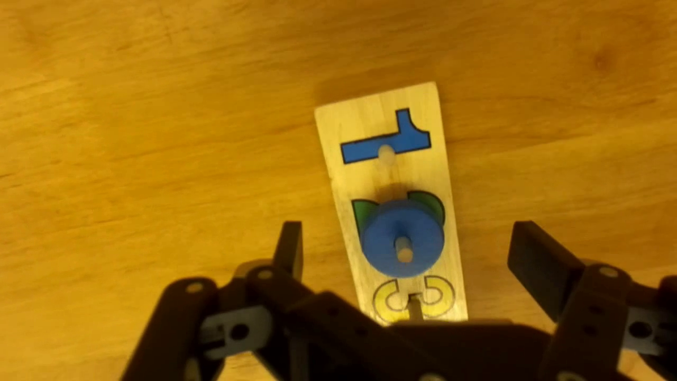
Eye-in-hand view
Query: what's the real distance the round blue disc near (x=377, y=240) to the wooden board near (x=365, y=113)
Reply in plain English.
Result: About 5.9 cm.
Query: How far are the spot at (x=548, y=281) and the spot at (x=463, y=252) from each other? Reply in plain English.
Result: It's about 6.6 cm.
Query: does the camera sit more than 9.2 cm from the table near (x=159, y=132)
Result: yep
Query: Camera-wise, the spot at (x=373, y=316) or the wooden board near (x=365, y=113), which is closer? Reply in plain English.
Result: That would be the wooden board near (x=365, y=113).
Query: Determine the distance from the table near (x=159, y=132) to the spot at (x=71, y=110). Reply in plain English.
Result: The distance is about 4.3 cm.
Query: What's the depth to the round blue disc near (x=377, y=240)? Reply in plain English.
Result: I'd estimate 18.2 cm.
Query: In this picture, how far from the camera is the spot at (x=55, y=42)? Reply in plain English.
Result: It's 17.6 cm away.
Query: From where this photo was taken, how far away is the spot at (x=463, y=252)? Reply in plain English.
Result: The spot at (x=463, y=252) sits about 20.0 cm away.
